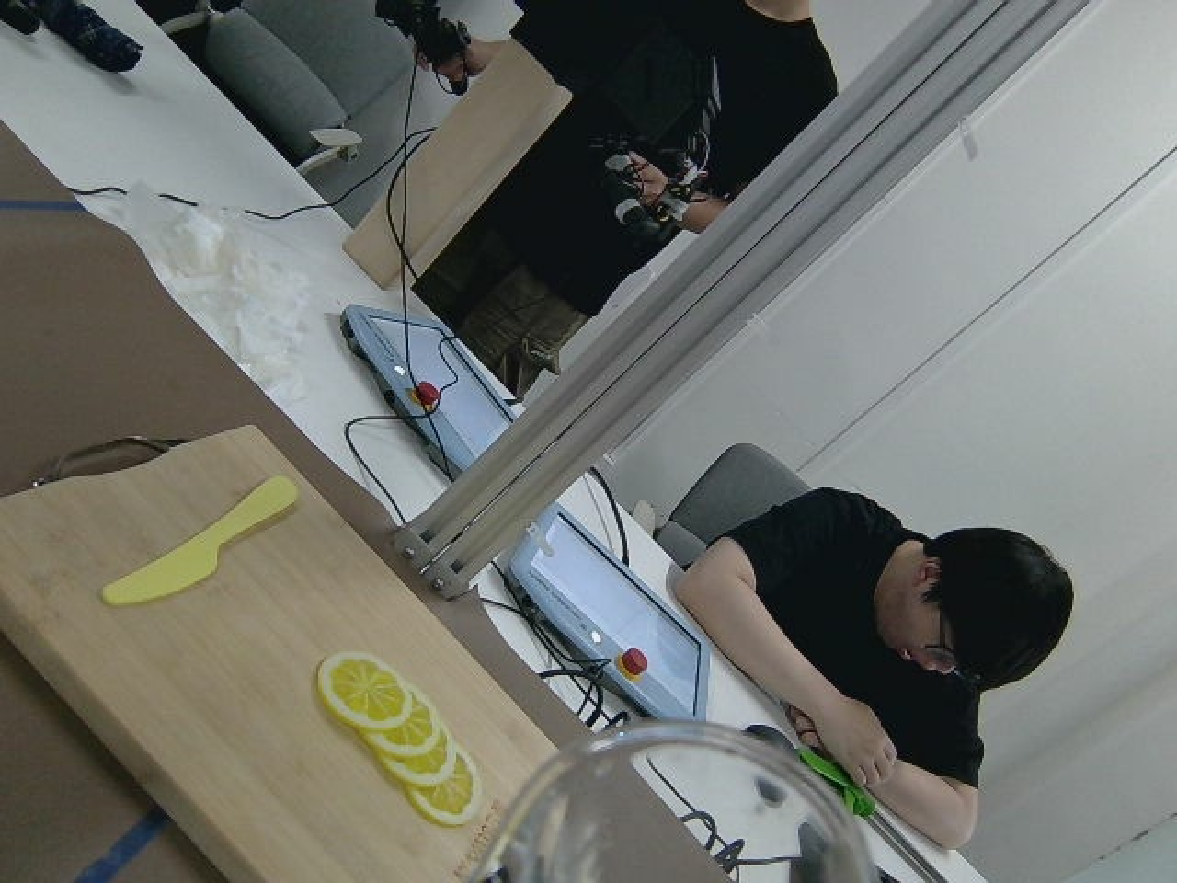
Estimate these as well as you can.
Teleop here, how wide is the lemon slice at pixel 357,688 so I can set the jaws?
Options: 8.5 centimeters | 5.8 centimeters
5.8 centimeters
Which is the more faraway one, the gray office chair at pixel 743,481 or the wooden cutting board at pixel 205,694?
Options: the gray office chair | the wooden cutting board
the gray office chair
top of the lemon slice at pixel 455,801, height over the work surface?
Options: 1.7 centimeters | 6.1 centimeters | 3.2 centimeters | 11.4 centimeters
1.7 centimeters
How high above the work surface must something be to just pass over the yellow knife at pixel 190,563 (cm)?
2.1 centimeters
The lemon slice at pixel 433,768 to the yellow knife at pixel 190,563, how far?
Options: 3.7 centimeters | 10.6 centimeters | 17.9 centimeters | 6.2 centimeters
17.9 centimeters
